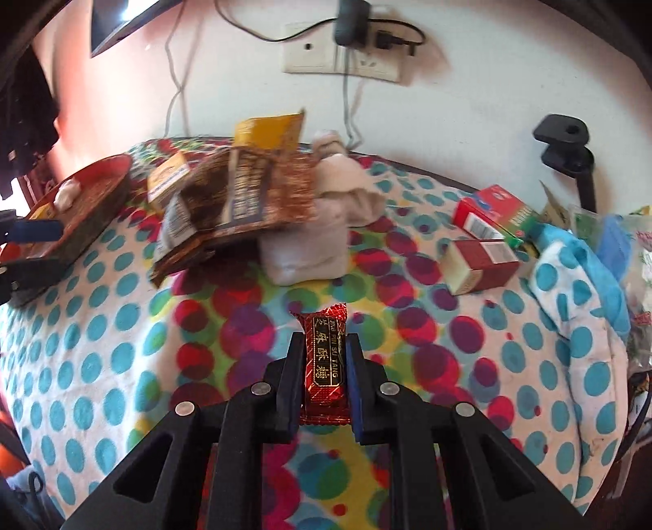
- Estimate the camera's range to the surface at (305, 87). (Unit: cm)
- 29.2 cm.
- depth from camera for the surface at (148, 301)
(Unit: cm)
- 15.2 cm or so.
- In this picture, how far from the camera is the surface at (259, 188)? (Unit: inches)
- Somewhere near 4.9 in.
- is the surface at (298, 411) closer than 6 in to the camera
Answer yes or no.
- yes
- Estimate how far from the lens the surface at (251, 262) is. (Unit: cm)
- Depth: 18.0 cm.
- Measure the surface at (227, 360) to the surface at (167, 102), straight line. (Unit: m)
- ~0.577 m
